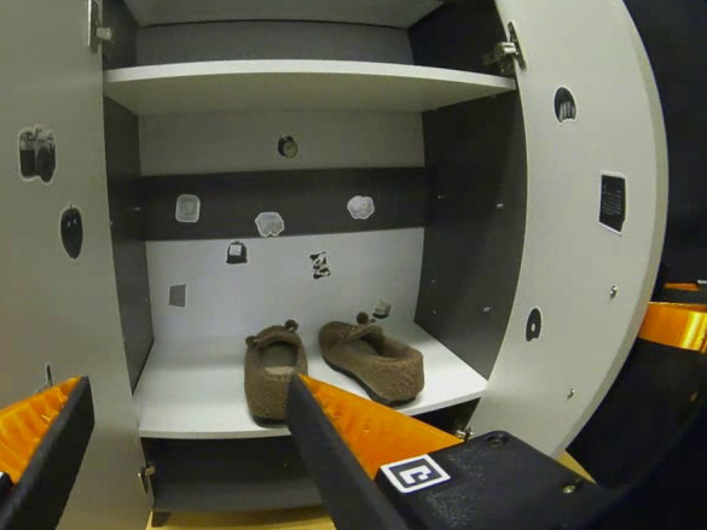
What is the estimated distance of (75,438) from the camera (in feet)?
0.318

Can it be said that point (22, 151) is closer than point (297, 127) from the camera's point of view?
Yes

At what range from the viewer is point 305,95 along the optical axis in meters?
0.470

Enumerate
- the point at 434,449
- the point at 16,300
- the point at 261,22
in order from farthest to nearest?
the point at 261,22, the point at 16,300, the point at 434,449

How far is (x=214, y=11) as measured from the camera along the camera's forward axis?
44.8 centimetres

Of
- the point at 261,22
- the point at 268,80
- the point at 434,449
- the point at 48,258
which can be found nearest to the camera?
the point at 434,449

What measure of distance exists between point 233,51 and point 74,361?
57.8 cm

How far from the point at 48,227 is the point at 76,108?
11.4cm

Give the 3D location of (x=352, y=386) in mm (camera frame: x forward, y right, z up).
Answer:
(534, 11, -194)

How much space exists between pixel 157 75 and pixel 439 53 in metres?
0.473

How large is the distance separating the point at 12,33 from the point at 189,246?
51.0 centimetres

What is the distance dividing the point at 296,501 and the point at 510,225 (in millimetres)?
546

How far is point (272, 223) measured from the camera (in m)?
0.628

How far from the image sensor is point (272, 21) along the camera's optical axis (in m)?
0.528

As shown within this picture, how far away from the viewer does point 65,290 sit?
19.5 cm

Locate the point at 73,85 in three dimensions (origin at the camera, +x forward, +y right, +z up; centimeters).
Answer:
(19.0, -18.7, 14.7)

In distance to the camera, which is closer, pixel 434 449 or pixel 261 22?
pixel 434 449

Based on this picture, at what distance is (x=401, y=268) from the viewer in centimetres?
74.0

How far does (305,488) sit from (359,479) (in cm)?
58.4

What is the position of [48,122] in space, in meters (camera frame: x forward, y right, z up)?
(0.162, -0.176, 0.098)

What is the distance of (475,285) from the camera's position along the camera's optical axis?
588 millimetres

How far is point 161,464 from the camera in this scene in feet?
1.746

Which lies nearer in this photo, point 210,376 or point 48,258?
point 48,258
